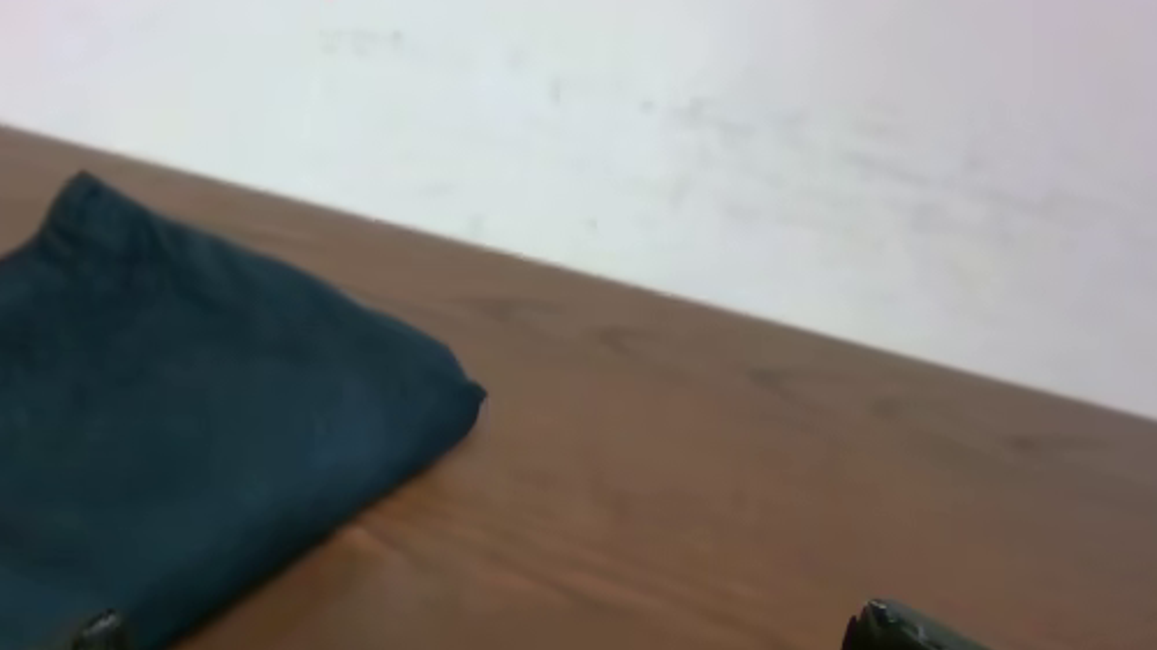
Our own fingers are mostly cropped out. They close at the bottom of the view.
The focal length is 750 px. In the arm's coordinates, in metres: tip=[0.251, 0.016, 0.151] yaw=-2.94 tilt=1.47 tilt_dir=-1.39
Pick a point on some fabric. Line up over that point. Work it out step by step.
Fabric: at (72, 426)
Where the gripper would land: below the picture
Error right in the picture ≈ -0.141 m
Error up in the picture ≈ 0.181 m
Picture right, in the arm's axes = (cos(yaw), sin(yaw)) = (cos(-2.94), sin(-2.94)) = (-0.980, -0.200)
Picture up, in the arm's axes = (-sin(yaw), cos(yaw)) = (0.200, -0.980)
Move = error right * picture right + error up * picture up = -0.141 * (-0.980, -0.200) + 0.181 * (0.200, -0.980) = (0.174, -0.149) m
New position = tip + move = (0.251, 0.016) + (0.174, -0.149) = (0.425, -0.133) m
Distance to move = sqrt(0.174^2 + (-0.149)^2) = 0.229 m
Lined up before the move (within 0.02 m)? 0.229 >= 0.02, so no
